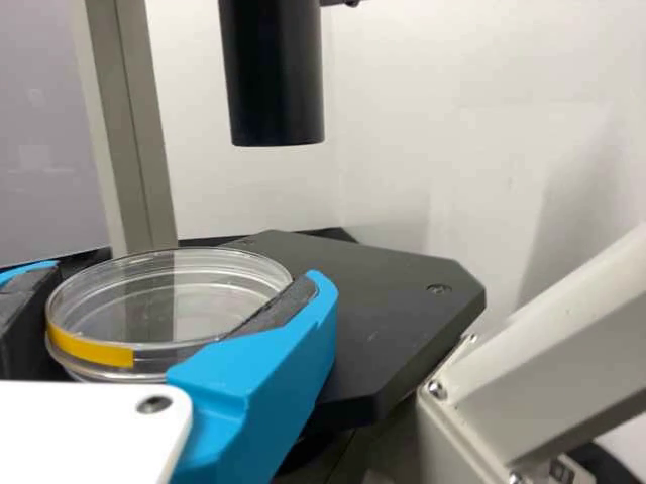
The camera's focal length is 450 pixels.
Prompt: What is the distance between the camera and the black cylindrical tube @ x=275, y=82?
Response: 19.8 cm.

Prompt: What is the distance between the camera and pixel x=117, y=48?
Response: 29.7 cm.

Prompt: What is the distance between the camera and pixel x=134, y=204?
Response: 32.5 cm.

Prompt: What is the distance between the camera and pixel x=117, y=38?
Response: 29.5 cm.

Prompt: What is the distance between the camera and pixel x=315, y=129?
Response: 21.3 cm.

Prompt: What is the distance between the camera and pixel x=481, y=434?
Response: 15.0 cm.

